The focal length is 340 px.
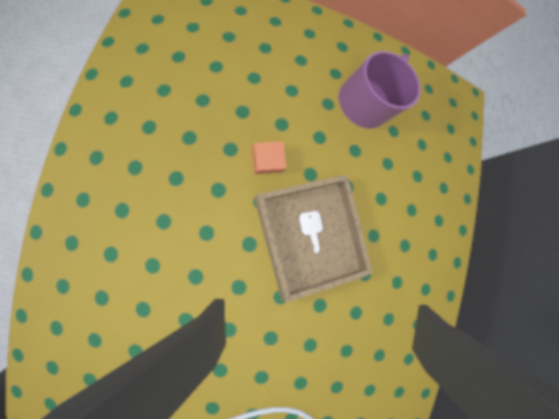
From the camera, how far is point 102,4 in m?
1.02

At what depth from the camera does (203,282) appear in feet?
1.29

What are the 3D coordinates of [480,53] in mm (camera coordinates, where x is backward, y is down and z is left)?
(-1433, -832, -1001)

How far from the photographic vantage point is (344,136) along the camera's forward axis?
46.0 cm

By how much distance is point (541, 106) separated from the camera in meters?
1.53

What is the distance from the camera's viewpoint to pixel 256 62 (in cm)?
44.3

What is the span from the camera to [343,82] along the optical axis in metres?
0.47

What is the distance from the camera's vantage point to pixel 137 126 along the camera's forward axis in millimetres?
397

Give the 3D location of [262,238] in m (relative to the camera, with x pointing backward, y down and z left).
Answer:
(-0.417, 0.035, 0.021)

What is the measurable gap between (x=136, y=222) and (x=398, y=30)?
655 mm

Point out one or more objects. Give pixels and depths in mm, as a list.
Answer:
- mug (385, 82): 464 mm
- tray (299, 248): 423 mm
- block (268, 157): 409 mm

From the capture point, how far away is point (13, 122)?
0.91 m

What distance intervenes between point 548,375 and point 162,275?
68.2cm

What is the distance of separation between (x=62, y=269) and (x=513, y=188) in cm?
89.6
